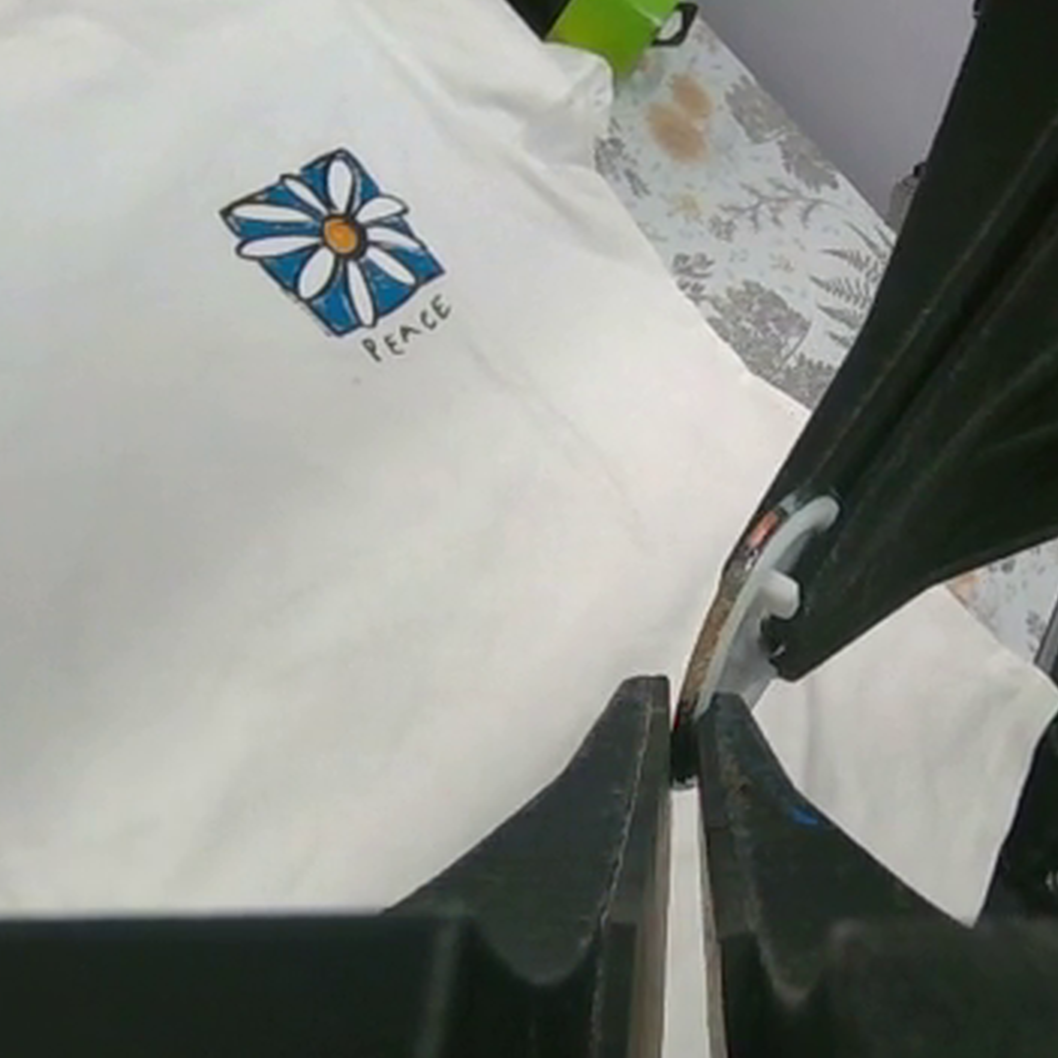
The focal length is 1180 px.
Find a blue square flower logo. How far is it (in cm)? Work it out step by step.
Position in the image: (338, 241)
Opposite edges: (283, 174), (383, 317)
Span in pixels = sqrt((383 - 283)^2 + (317 - 174)^2) = 174 px
Physical span: about 7.2 cm
Distance = focal length * physical span / span in pixels = 1180 * 7.2 / 174 = 48.8 cm
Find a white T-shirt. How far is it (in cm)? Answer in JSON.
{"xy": [256, 440], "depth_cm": 42.3}
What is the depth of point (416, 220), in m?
0.512
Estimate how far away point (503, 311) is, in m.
0.520
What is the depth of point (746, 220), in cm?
66.8
